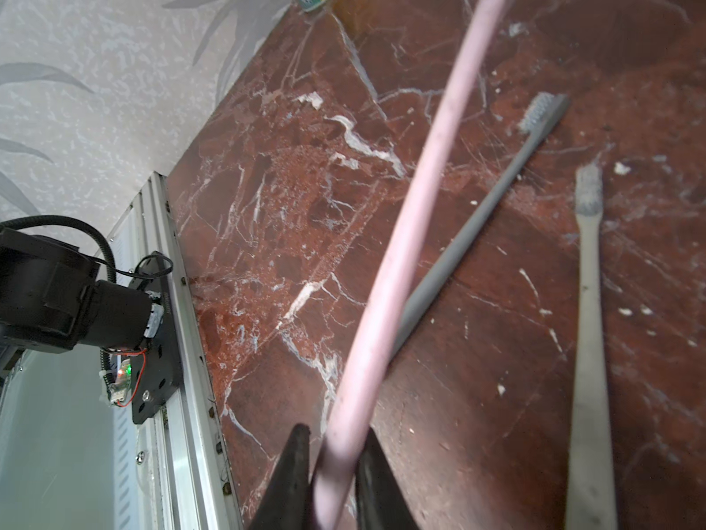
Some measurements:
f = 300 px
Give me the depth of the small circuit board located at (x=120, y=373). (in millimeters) Approx. 315 mm
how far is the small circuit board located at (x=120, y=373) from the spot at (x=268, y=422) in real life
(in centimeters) Approx. 23 cm
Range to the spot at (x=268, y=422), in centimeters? Approx. 21 cm
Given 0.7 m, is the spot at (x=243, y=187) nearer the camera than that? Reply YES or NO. YES
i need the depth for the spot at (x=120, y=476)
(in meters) Approx. 0.27 m
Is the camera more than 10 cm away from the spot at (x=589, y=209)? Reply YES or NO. YES
